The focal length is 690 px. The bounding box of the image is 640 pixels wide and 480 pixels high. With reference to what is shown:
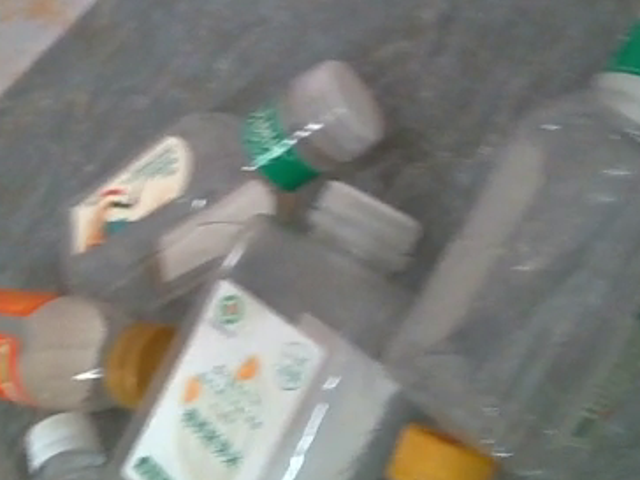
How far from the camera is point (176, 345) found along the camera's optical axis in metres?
0.275

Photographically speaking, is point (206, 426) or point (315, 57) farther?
point (315, 57)

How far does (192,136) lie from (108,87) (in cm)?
19.3

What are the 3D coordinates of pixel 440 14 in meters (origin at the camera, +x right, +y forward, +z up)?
(0.055, 0.307, 0.102)

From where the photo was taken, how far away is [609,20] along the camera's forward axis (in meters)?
0.258

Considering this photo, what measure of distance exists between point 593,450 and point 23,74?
49.9cm

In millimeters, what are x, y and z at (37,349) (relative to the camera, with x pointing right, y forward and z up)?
(-136, 334, -52)

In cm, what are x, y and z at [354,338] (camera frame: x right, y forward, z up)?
(1.1, 22.8, -3.2)

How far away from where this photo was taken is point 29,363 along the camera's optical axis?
33.3cm

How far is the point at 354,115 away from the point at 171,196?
8.6 centimetres

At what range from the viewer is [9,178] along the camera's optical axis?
0.507 metres

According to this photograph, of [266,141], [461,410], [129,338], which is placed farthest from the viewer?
[129,338]

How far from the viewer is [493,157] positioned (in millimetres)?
272

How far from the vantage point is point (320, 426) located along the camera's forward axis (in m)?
0.233

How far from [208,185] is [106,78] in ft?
0.719

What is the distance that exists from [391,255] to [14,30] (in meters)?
0.411

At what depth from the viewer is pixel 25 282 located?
45.5 centimetres

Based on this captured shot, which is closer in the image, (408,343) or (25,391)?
(408,343)

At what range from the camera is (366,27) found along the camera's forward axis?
332 mm

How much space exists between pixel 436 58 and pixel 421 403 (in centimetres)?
16.4

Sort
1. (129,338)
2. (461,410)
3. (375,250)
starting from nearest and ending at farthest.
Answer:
(461,410)
(375,250)
(129,338)

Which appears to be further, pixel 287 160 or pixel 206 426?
pixel 287 160

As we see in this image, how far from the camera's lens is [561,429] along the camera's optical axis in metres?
0.188
